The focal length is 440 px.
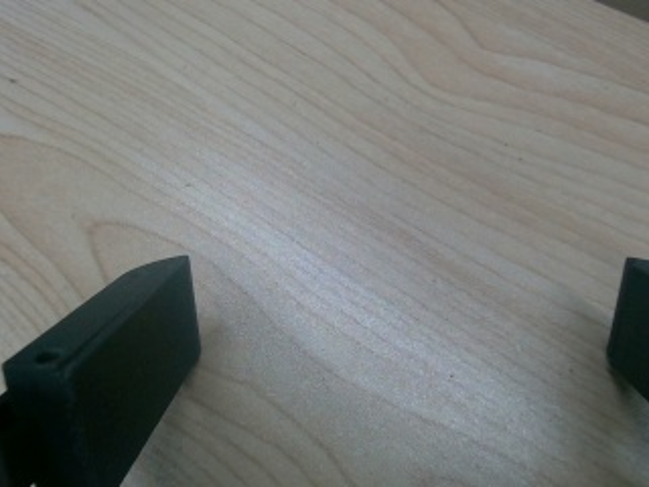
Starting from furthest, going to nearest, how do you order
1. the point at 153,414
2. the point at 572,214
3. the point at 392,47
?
the point at 392,47
the point at 572,214
the point at 153,414

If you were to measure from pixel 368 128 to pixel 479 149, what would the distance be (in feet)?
0.09

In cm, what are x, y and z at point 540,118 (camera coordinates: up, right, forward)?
(3.2, 5.6, 11.0)

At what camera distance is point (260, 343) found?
88 mm

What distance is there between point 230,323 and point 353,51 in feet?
0.28

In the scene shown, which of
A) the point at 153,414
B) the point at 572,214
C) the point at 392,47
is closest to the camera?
the point at 153,414

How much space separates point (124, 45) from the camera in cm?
13.5

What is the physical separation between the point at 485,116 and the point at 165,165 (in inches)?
3.22

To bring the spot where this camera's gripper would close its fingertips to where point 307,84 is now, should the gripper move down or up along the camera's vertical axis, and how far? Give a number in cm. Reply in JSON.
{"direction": "up", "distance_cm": 5.0}

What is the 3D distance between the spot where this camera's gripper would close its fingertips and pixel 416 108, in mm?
43

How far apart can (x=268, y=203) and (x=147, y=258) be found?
2.9 centimetres

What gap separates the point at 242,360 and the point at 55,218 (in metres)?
0.06

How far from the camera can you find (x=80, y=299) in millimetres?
96

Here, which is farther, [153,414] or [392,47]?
[392,47]

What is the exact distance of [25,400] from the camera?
0.166ft

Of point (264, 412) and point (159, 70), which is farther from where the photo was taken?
point (159, 70)

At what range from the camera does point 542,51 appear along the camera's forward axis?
0.396 ft

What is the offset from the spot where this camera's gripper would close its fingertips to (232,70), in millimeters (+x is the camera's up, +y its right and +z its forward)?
(55, -45, 15)

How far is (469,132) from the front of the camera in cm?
10.9

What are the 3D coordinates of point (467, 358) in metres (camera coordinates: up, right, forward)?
(-0.022, 0.028, 0.083)

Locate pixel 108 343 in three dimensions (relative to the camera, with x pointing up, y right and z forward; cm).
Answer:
(-1.2, -2.6, 5.6)

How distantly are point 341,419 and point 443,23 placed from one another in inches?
4.51

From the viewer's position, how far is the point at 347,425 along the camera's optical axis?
0.08 metres

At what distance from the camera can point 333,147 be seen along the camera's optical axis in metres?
0.11

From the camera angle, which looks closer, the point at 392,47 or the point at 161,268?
the point at 161,268

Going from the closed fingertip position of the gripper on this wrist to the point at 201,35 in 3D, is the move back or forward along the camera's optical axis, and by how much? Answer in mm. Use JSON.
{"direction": "forward", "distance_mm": 23}

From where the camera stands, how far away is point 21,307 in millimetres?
96
